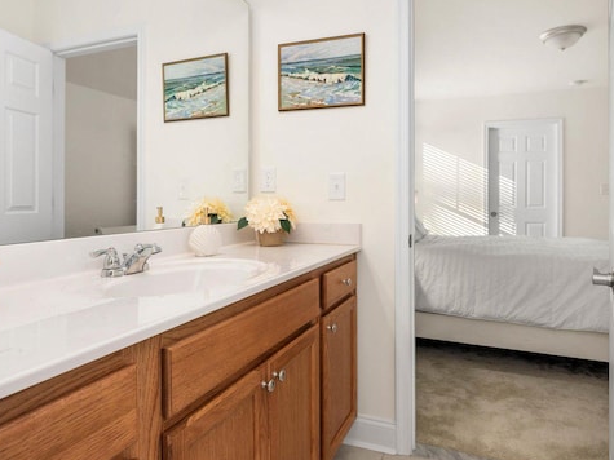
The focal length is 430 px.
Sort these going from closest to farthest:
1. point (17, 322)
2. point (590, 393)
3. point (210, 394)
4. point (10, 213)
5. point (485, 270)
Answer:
point (17, 322) → point (210, 394) → point (10, 213) → point (590, 393) → point (485, 270)

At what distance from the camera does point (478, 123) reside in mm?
5963

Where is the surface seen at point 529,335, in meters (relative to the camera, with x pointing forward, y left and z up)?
(2.84, -1.44, -0.68)

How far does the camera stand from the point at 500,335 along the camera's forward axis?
2913 millimetres

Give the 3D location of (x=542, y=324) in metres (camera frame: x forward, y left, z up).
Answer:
(2.77, -1.48, -0.60)

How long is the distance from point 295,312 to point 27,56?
95cm

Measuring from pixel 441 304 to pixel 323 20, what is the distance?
1983 mm

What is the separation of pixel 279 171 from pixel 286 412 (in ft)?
3.92

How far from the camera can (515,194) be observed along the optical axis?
231 inches

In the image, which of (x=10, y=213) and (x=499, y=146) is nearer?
(x=10, y=213)

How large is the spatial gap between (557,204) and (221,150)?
515cm

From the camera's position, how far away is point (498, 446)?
1.92 metres

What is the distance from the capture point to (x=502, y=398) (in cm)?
240

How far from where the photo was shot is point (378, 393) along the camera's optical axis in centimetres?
194

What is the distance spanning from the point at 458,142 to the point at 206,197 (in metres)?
5.02

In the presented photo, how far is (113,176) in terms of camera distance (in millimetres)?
1375

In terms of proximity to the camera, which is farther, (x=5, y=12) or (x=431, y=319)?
(x=431, y=319)

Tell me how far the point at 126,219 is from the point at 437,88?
5.04 meters

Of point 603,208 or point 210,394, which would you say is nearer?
point 210,394

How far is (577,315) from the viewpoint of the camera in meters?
2.70

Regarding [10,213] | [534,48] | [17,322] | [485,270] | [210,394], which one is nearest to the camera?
[17,322]

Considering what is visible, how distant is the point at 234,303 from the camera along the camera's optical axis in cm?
93

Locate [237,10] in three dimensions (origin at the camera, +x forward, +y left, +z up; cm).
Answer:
(203, 33, 103)
